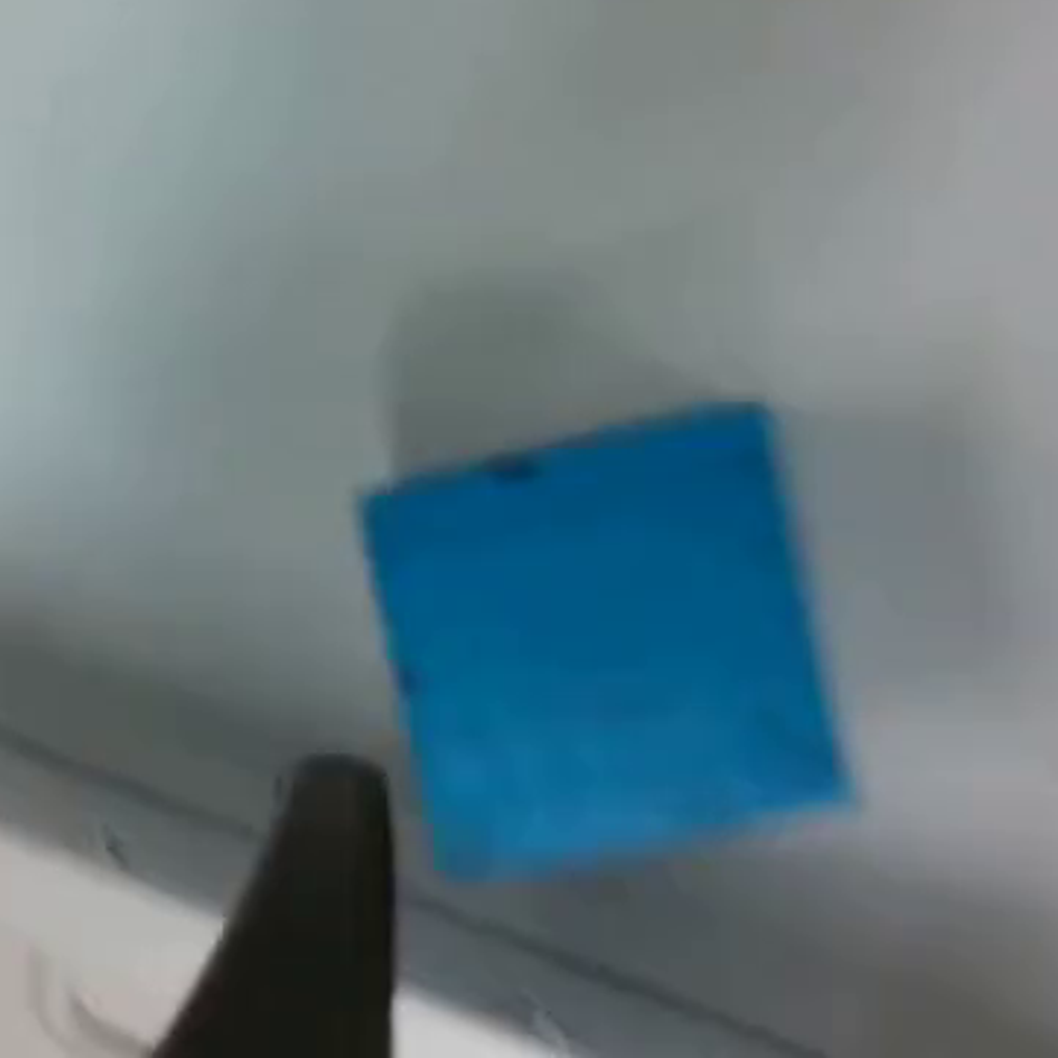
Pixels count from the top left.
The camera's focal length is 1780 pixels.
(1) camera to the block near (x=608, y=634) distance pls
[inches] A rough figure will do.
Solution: 8 inches
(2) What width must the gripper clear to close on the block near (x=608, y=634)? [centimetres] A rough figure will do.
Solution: 5 centimetres
